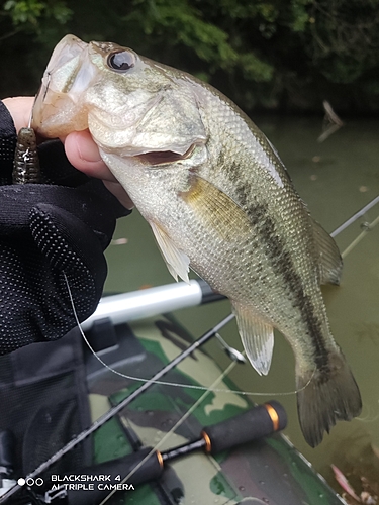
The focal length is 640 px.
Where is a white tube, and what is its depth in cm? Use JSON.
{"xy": [146, 303], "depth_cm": 76.0}
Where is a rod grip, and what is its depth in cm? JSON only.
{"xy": [246, 427], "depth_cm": 66.0}
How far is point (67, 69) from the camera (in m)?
0.449
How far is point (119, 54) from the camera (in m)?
0.463
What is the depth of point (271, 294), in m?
0.505
